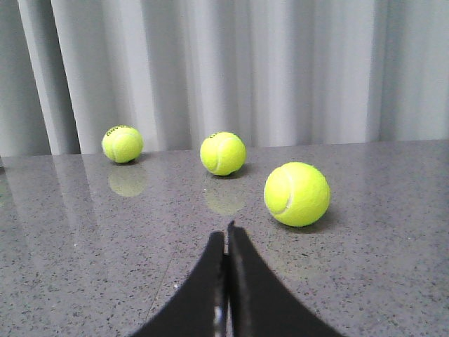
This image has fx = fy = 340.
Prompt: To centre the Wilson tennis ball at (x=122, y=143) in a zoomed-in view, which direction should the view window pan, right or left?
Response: left

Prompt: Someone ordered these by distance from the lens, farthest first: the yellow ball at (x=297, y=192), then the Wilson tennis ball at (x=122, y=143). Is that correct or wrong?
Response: wrong

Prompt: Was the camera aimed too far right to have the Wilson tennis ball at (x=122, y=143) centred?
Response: yes

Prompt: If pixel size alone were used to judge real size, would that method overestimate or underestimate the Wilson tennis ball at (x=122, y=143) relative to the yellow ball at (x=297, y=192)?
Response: underestimate

